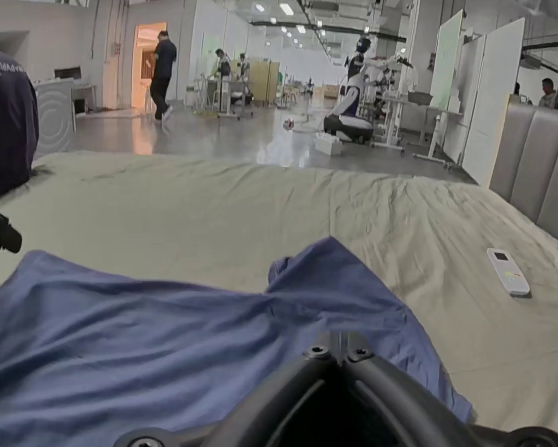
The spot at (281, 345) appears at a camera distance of 31cm.
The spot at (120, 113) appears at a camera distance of 581cm.
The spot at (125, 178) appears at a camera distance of 79cm.
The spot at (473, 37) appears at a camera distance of 292cm.
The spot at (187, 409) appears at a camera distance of 23cm.
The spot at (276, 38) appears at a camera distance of 621cm.
